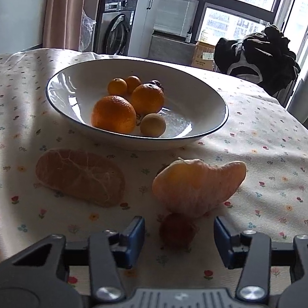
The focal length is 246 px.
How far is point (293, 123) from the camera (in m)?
0.401
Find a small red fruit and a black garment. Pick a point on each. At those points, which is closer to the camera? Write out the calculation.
Small red fruit: pixel (177, 234), depth ≈ 15.8 cm
Black garment: pixel (259, 55), depth ≈ 106.6 cm
Compare the depths: 15.8 < 106.6
Closer to the camera: small red fruit
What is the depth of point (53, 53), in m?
0.380
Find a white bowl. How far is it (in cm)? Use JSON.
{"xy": [65, 81], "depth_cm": 25.8}
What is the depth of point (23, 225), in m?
0.143
